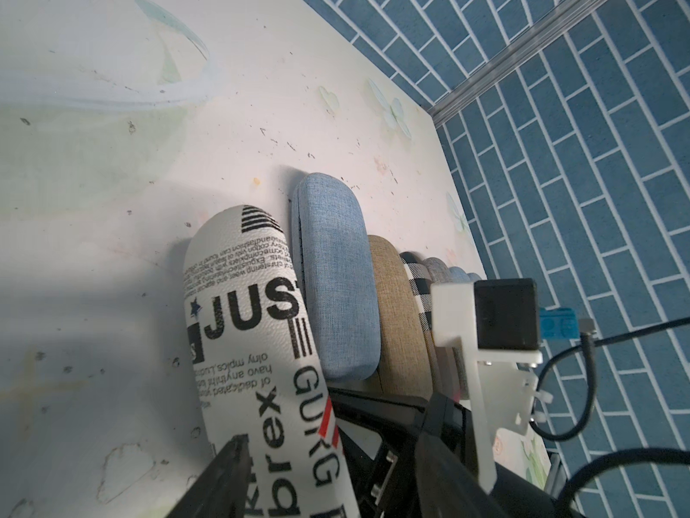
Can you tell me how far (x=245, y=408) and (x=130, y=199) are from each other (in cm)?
12.8

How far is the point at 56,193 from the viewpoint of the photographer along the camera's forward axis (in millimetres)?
135

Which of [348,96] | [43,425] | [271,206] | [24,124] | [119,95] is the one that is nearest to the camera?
[43,425]

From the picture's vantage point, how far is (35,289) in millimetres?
117

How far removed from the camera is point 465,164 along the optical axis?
0.710m

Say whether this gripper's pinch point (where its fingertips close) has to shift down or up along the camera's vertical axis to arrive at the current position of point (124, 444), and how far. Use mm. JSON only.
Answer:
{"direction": "down", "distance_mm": 21}

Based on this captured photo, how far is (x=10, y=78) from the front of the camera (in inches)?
5.43

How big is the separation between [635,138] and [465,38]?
0.336 m

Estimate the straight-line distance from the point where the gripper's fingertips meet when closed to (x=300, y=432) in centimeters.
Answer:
2.0

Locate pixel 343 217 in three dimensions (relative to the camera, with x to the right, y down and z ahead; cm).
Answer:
(-0.2, -3.0, 23.5)

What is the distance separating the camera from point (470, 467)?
5.29 inches

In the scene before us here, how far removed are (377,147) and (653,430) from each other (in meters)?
0.627

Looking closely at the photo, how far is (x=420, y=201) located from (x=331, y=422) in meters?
0.415

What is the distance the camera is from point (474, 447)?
142 millimetres

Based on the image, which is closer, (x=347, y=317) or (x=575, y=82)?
(x=347, y=317)

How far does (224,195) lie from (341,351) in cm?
13.1

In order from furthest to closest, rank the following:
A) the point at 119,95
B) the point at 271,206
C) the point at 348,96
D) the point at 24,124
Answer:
the point at 348,96 → the point at 271,206 → the point at 119,95 → the point at 24,124

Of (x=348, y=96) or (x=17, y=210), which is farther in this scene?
(x=348, y=96)

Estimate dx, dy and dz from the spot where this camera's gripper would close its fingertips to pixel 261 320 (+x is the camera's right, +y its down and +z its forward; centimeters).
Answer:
(-3.0, -3.2, 2.4)

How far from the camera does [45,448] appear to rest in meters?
0.103

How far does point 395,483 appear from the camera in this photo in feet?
0.441

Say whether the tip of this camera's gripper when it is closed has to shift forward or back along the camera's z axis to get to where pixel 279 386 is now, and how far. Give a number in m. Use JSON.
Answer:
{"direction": "forward", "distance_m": 0.018}

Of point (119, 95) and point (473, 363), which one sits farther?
point (119, 95)

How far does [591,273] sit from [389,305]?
521 mm

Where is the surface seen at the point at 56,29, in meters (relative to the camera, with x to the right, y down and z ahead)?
(-0.161, -0.120, 0.162)

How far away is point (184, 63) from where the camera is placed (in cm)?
22.0

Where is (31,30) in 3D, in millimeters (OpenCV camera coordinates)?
(-165, -113, 152)
